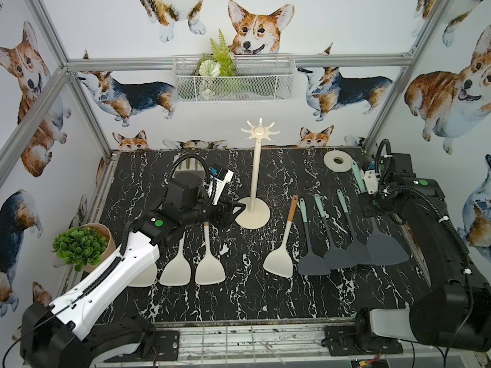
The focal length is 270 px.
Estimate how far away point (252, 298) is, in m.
0.834
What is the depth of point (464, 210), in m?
0.787
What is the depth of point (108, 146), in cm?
123.3
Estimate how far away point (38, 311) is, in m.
0.404
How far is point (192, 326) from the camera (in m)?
0.803
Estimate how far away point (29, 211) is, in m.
0.756
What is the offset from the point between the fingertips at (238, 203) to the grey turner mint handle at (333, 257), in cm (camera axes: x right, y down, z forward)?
32.7, 20.0, 18.4
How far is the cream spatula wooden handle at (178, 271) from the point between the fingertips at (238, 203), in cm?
32.5
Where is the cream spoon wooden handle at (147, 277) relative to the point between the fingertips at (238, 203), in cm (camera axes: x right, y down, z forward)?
-27.9, 24.0, 10.7
